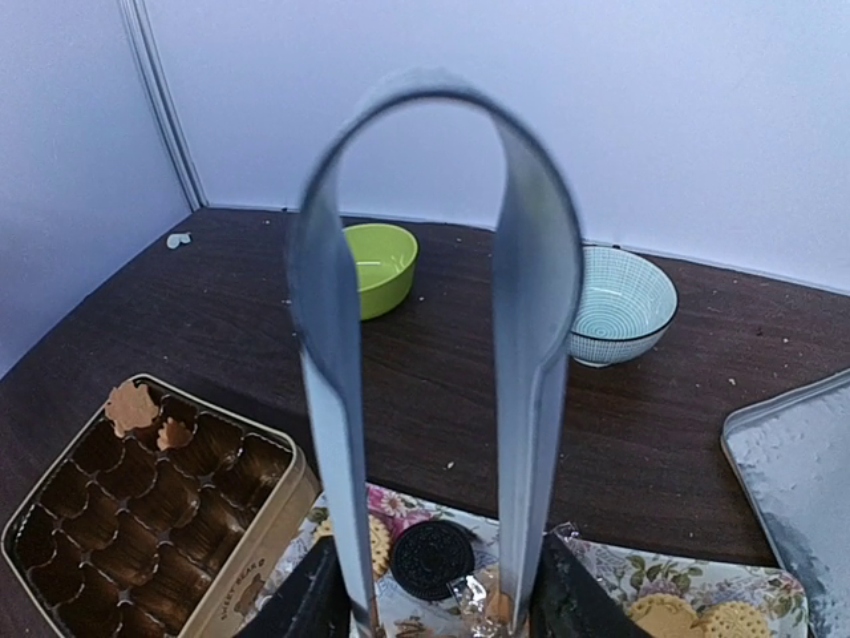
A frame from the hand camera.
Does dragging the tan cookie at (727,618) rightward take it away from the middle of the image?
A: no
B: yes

B

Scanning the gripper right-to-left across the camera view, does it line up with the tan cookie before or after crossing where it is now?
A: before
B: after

A

